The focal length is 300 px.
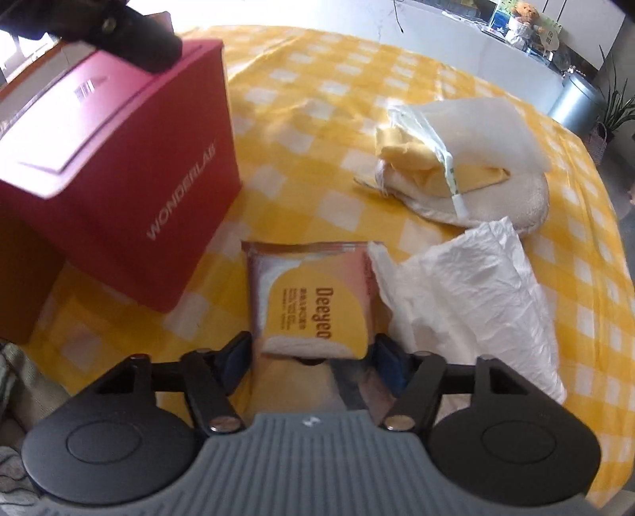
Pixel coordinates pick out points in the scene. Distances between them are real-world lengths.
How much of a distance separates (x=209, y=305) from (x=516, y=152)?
0.823ft

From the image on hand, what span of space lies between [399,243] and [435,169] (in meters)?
0.055

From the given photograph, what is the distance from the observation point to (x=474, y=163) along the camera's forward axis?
172 mm

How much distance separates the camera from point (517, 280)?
4.32 inches

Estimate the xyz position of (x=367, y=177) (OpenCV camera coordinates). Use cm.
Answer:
(4.0, -6.7, 21.5)

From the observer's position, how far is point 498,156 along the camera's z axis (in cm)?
18.0

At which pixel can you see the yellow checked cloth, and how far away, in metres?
(318, 119), 0.246 metres

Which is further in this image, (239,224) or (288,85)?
(288,85)

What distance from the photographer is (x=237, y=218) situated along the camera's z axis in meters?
0.192

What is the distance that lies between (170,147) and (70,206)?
5.5 centimetres

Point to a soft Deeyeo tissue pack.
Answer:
(314, 302)

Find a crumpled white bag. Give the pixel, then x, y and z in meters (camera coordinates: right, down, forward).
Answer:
(468,294), at (0.067, 0.012, 0.117)

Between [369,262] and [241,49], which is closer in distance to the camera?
[369,262]

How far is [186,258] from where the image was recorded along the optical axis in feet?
0.530

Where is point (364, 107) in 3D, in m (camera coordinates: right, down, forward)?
(0.049, -0.156, 0.260)

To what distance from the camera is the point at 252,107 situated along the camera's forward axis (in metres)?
0.249

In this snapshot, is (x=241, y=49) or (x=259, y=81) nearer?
(x=259, y=81)

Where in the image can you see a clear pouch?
(493, 135)

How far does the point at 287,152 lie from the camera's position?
223 mm

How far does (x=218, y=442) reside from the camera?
51 millimetres

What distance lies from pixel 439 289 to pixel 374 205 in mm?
99

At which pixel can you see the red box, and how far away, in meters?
(111, 159), 0.083 meters
